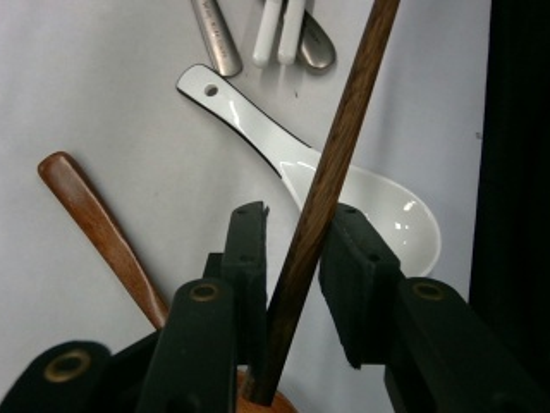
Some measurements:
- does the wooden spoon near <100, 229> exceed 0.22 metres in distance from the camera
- no
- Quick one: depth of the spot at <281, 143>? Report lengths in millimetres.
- 157 millimetres.
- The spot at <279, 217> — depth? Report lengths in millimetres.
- It's roughly 166 millimetres from the lens.
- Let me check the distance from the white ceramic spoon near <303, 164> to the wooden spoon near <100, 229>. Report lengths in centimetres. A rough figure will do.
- I get 9 centimetres.
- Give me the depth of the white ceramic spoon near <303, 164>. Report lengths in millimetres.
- The white ceramic spoon near <303, 164> sits about 158 millimetres away.
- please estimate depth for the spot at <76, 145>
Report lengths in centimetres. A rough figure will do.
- Estimated at 17 centimetres.
